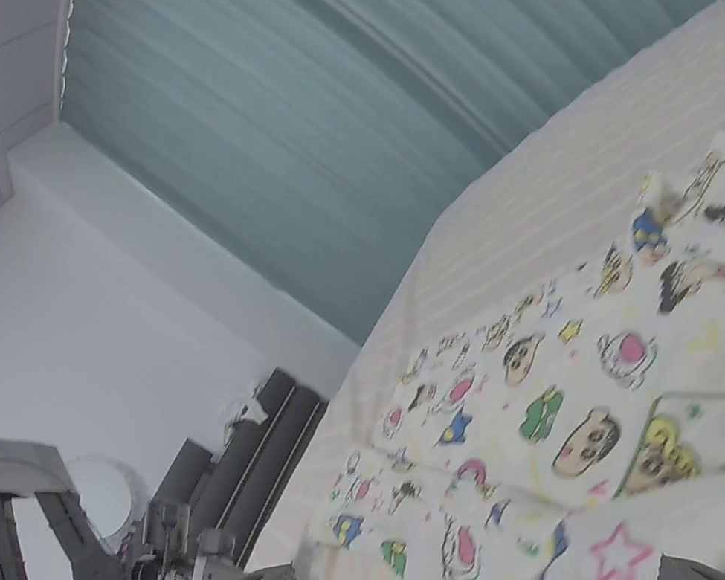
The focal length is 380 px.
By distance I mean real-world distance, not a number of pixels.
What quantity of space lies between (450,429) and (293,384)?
2.07m

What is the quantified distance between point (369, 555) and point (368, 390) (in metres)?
0.40

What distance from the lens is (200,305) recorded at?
7.641 ft

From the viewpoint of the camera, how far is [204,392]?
7.357 ft

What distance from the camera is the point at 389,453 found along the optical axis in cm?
44.2

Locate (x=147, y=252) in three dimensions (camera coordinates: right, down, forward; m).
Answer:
(-1.312, -0.264, 2.338)

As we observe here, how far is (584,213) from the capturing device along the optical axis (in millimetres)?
436

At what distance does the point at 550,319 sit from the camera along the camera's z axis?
0.33m

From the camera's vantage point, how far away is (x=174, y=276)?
2.34 metres

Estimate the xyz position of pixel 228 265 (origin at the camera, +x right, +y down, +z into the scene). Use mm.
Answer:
(-848, -167, 2510)

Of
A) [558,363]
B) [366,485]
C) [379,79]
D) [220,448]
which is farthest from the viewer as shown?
[220,448]

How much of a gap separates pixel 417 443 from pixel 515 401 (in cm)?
14.5

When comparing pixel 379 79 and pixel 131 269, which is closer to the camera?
pixel 379 79

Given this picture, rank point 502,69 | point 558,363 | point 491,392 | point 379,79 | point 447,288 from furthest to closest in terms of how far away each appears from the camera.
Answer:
point 379,79 > point 502,69 > point 447,288 > point 491,392 > point 558,363

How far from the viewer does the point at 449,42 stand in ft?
4.19

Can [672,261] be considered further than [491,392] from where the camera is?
No

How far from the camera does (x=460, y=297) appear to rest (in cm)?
62.9

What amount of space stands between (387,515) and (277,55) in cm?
180.3

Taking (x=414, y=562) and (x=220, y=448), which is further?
(x=220, y=448)

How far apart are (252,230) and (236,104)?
28.30 inches

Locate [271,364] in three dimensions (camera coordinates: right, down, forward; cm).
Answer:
(-56.4, 43.9, 237.6)

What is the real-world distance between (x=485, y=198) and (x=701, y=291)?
0.89m

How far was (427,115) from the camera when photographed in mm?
1488
